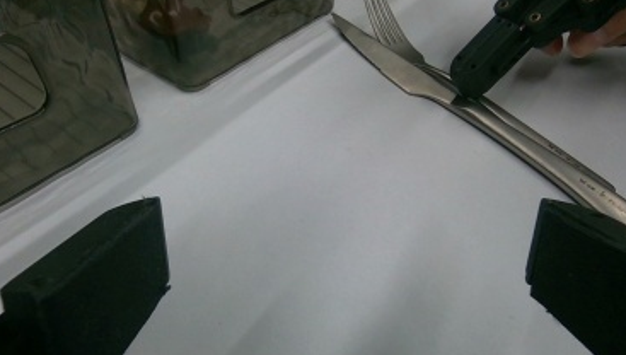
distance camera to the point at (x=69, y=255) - 6.2 cm
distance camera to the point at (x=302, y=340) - 12.7 cm
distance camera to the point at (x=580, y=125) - 22.4 cm
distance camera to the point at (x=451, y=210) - 17.1 cm
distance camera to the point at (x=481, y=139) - 20.6 cm
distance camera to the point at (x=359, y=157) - 18.8 cm
